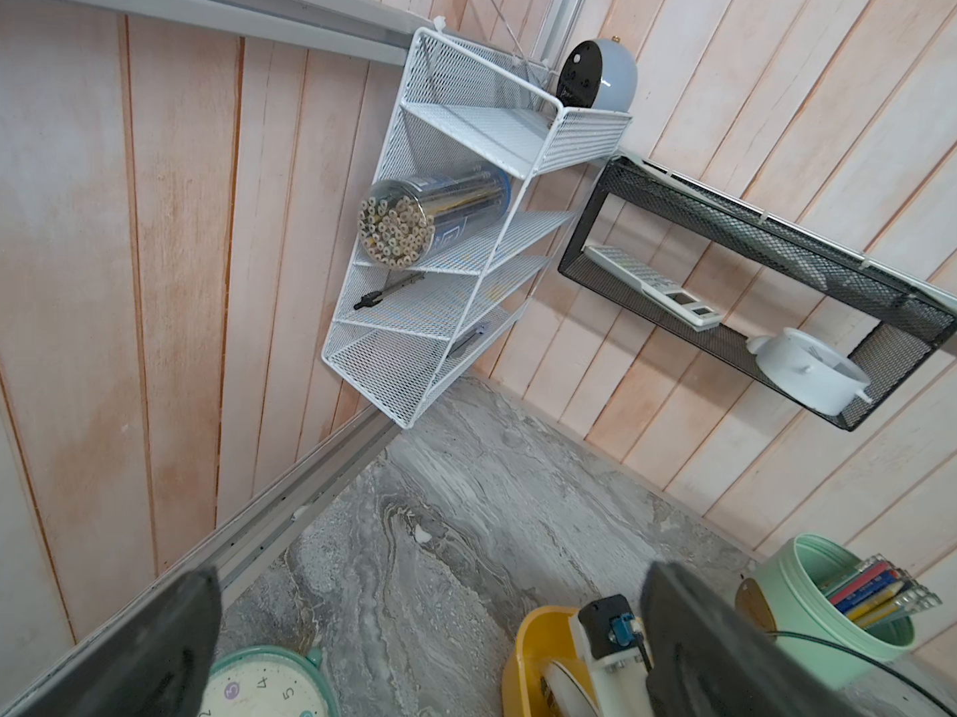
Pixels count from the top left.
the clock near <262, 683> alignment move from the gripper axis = left 4.9 inches, down 11.2 inches
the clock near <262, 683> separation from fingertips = 13.1 inches
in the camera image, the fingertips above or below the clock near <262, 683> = above
